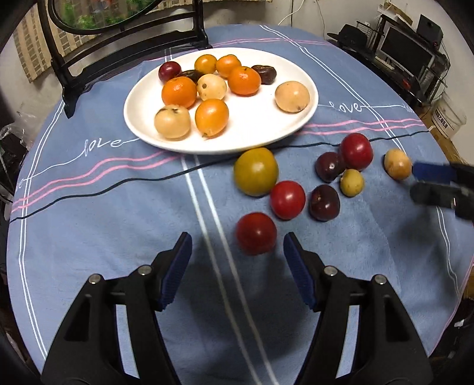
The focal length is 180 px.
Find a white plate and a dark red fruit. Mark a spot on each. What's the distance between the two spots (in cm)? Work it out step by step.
White plate: at (257, 122), depth ≈ 19.8 cm
Dark red fruit: at (255, 230), depth ≈ 12.5 cm
Gap across the image ≈ 10.5 cm
Depth gap = 19.8 − 12.5 = 7.3 cm
Straight-line distance = √(gap across the image² + depth gap²) = √(10.5² + 7.3²) = 12.8 cm
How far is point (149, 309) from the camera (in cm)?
5.0
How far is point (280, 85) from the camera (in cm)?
19.1
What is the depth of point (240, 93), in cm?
21.5
